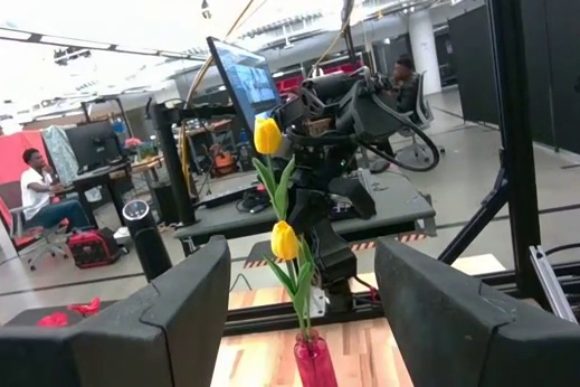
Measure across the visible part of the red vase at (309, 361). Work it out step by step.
Actual size: about 5.0 cm
Edge pixels: (298, 364), (330, 356)
Size in pixels = sqrt((330 - 298)^2 + (364 - 356)^2) = 33 px
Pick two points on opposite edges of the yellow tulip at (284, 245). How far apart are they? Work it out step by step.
Actual size: about 4.8 cm
Edge pixels: (284, 220), (284, 260)
Size in pixels = 260 - 220 = 40 px
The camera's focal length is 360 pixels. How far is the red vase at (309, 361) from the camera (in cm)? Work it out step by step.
Distance from the camera = focal length * actual size / size in pixels = 360 * 5.0 / 33 = 54.5 cm
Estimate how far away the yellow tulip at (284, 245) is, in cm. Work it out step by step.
Distance from the camera = focal length * actual size / size in pixels = 360 * 4.8 / 40 = 43.2 cm
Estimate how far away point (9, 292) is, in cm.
379.8
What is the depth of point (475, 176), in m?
3.663
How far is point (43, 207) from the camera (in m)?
4.436
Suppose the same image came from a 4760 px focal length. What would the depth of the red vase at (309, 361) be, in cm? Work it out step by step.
Distance from the camera = focal length * actual size / size in pixels = 4760 * 5.0 / 33 = 721.2 cm
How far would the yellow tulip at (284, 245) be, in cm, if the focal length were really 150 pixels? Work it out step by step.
Distance from the camera = focal length * actual size / size in pixels = 150 * 4.8 / 40 = 18.0 cm
